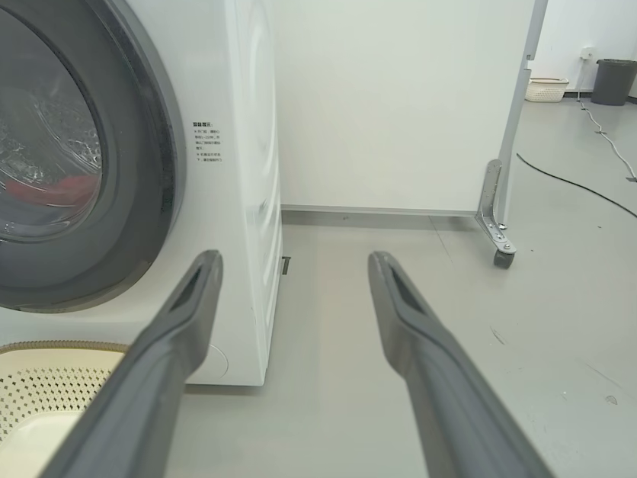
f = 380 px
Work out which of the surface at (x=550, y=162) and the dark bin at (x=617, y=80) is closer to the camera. The surface at (x=550, y=162) is closer to the camera.
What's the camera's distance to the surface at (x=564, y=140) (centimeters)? It's roughly 184.4 cm from the lens.
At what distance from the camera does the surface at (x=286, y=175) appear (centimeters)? It's about 100.3 cm away.
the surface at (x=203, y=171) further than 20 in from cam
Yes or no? No.
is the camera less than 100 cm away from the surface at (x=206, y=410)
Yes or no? Yes.
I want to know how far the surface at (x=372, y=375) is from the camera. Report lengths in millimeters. The depth is 669 mm.
